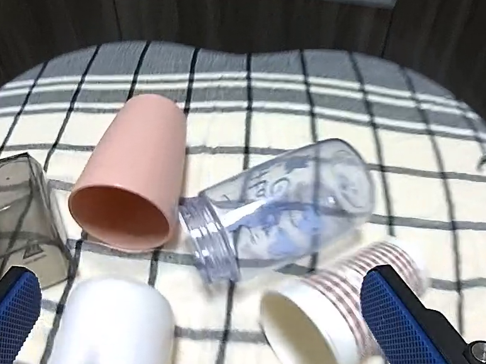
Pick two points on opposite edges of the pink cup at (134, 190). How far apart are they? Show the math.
Actual size ≈ 12.1 cm
Edge pixels: (105, 244), (180, 108)
Apparent size = √((180 - 105)² + (244 - 108)²) = 155 px
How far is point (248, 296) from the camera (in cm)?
25.1
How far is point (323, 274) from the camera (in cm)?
20.1
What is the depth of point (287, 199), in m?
0.225
